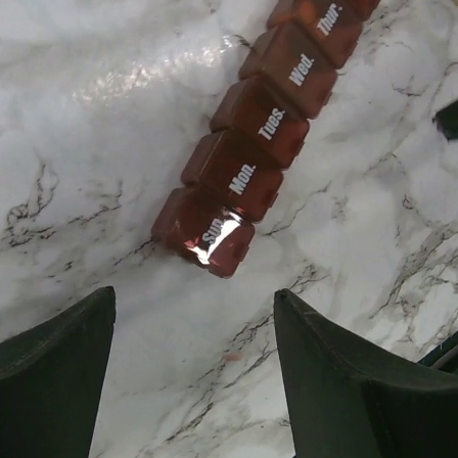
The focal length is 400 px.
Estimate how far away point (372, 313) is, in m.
0.266
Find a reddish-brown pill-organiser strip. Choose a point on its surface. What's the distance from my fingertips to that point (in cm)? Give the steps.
Where the fingertips would meet: pixel (193, 298), depth ~ 14.9 cm
Reddish-brown pill-organiser strip: pixel (252, 109), depth ~ 17.3 cm
Forward = object depth - fingertip depth = 17.3 - 14.9 = 2.4 cm
Right of the fingertips ~ 2.4 cm
Down from the fingertips ~ -7.8 cm
Straight-line distance = sqrt(forward**2 + right**2 + down**2) = sqrt(2.4**2 + 2.4**2 + (-7.8)**2) = 8.5 cm
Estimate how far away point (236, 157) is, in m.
0.173
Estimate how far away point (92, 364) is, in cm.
12.3
